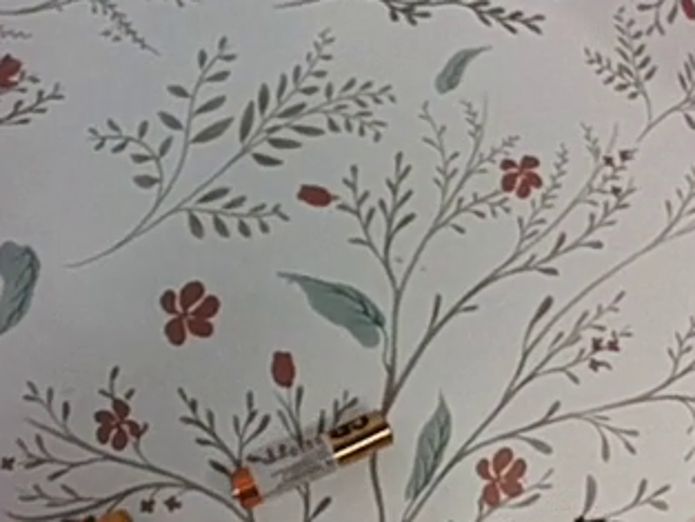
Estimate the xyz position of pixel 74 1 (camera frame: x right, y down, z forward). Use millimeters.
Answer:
(-86, -80, 217)

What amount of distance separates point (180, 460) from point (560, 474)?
104 mm

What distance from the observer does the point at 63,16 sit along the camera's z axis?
0.706 ft

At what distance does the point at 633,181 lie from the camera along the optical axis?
0.747ft

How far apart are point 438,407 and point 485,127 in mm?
85

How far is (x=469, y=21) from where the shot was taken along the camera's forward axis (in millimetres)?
233

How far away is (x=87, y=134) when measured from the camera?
0.208 m

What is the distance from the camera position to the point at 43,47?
0.696 feet

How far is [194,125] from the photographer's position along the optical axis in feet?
0.698

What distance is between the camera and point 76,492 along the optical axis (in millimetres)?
186

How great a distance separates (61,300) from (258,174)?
6.6cm

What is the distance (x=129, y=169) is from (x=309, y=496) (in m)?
0.102

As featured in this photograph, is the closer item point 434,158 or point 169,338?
point 169,338

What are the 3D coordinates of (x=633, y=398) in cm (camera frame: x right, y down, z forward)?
(8.4, 4.2, 21.1)

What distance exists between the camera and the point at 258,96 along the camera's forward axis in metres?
0.217

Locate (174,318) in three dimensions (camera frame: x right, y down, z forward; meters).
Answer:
(-0.046, 0.016, 0.200)

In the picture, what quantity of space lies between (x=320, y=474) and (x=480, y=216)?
86 mm

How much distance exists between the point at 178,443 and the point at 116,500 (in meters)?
0.023

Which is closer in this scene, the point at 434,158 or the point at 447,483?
the point at 447,483

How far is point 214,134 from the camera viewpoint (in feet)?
0.698
